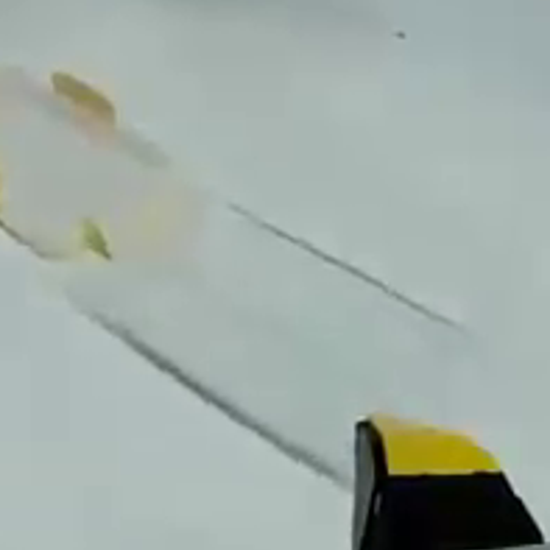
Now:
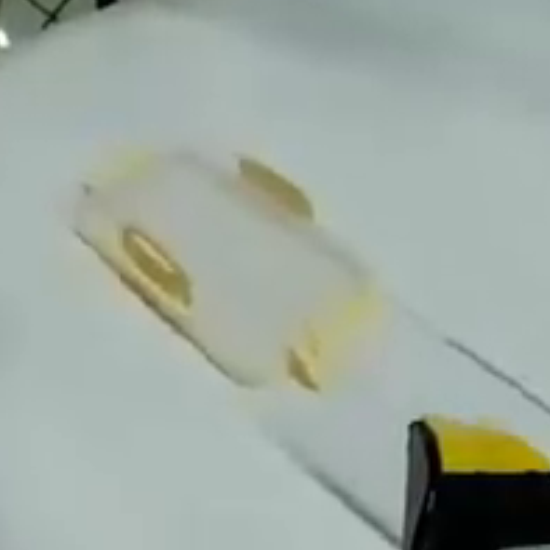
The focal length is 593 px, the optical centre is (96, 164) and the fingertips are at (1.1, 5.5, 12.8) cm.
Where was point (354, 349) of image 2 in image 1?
[153, 226]
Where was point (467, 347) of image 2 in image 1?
[286, 231]
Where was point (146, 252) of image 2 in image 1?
out of view
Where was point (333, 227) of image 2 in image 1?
[140, 130]
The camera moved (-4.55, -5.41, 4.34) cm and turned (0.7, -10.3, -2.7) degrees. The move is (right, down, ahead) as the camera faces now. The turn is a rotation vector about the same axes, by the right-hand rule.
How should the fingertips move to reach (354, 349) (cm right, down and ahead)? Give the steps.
Same point in image 1: (153, 226)
Lens distortion: too large to triangulate
Depth ≈ 27.4 cm
Right of the camera ≈ 13.3 cm
Down from the camera ≈ 9.5 cm
From the fingertips = (right, down, depth) - fingertips = (13.3, 9.5, 27.4) - (1.1, 5.5, 12.8) = (12.2, 4.0, 14.6) cm
Would the fingertips close on that exact spot? no
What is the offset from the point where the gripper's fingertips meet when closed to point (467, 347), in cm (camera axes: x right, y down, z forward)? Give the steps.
Same point in image 1: (286, 231)
Lens distortion: too large to triangulate
Depth ≈ 25.9 cm
Right of the camera ≈ 19.7 cm
Down from the camera ≈ 9.7 cm
From the fingertips = (right, down, depth) - fingertips = (19.7, 9.7, 25.9) - (1.1, 5.5, 12.8) = (18.6, 4.2, 13.1) cm
Would the fingertips close on that exact spot? no
